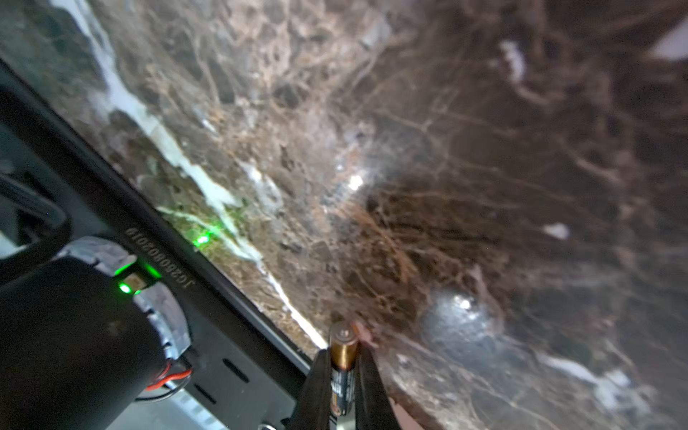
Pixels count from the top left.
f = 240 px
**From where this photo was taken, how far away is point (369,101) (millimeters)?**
About 60 mm.

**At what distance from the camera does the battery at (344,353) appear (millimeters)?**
About 88 mm.

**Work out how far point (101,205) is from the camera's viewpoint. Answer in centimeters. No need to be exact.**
About 10 cm.

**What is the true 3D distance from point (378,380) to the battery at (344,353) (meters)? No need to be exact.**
About 0.02 m.

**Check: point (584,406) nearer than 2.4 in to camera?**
No.

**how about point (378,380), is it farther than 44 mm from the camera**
Yes.

